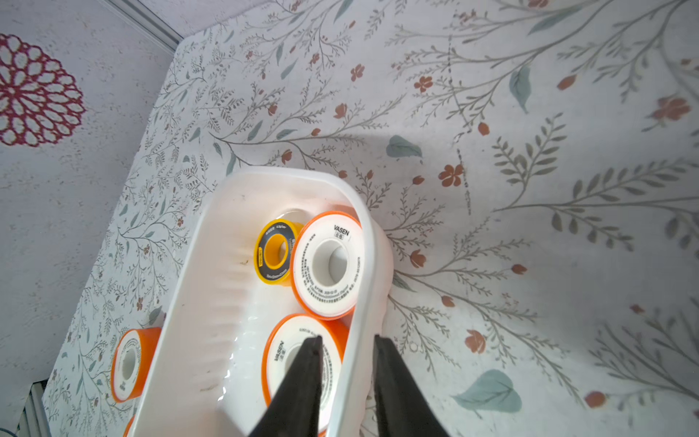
which closer to fingertip, the shallow white plastic storage tub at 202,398 or the roll at 328,249
=> the roll
